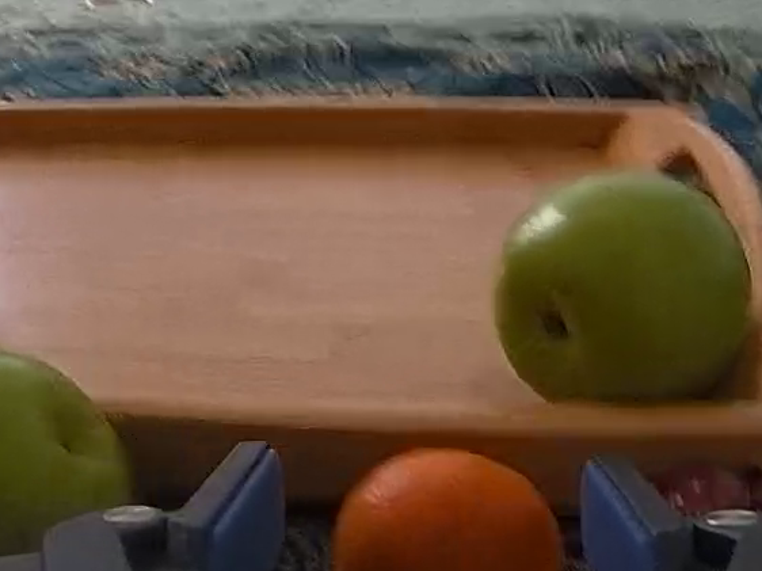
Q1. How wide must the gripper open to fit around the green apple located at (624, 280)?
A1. 0.057 m.

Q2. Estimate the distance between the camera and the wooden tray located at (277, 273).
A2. 0.317 m.

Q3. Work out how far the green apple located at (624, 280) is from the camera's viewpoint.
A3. 0.211 m.

